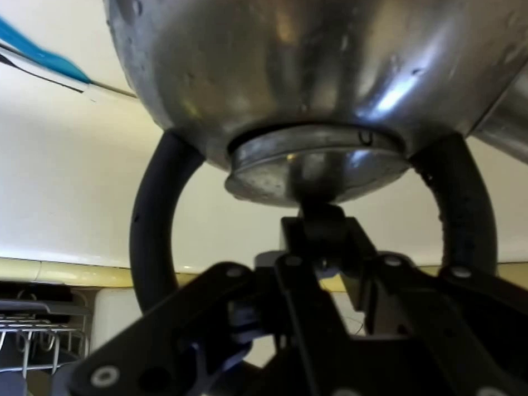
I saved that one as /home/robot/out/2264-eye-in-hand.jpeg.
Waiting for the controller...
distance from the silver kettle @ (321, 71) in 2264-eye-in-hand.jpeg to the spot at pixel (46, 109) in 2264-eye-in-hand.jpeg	35.2 centimetres
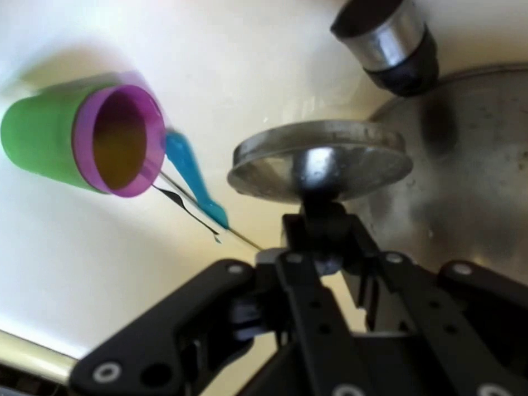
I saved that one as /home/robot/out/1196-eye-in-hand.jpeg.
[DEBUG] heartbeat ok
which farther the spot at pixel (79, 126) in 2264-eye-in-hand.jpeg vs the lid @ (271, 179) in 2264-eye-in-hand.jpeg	The spot at pixel (79, 126) in 2264-eye-in-hand.jpeg
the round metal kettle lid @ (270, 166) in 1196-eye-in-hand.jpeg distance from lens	15.0 centimetres
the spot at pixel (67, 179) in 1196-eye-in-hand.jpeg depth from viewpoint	28.3 centimetres
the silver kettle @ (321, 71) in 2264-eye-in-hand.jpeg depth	12.1 centimetres
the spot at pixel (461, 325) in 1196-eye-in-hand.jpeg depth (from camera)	9.3 centimetres
